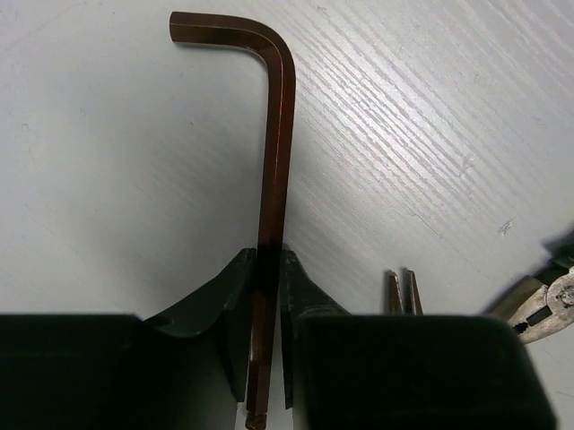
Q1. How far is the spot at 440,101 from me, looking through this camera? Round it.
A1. 13 cm

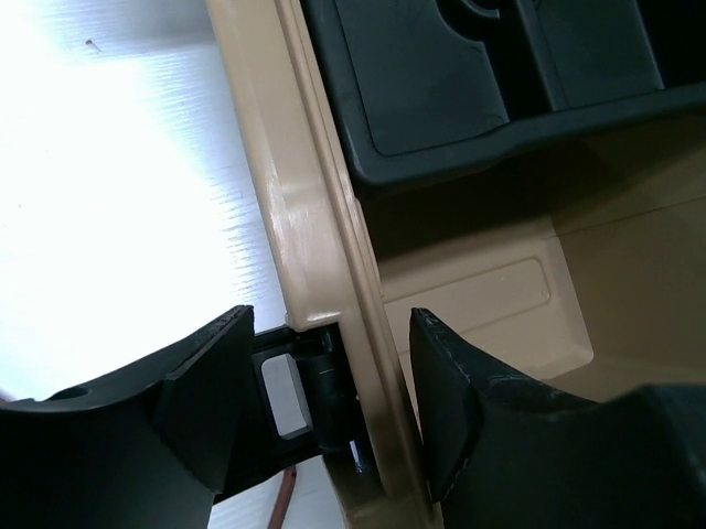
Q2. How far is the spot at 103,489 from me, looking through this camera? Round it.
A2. 6 cm

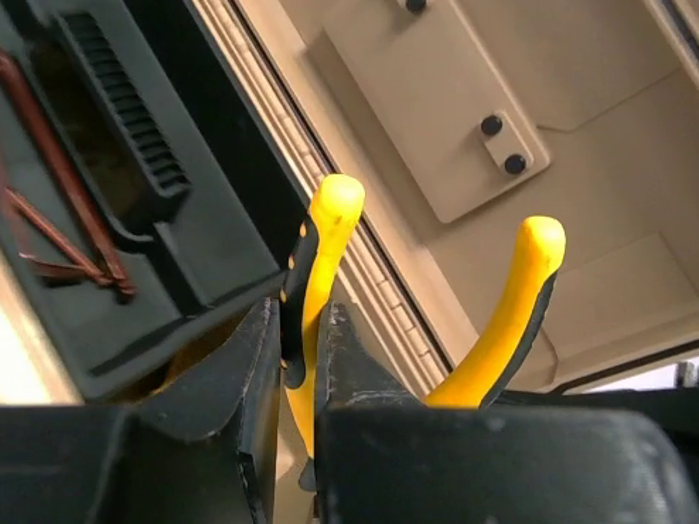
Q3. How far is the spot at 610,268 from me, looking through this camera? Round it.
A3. 35 cm

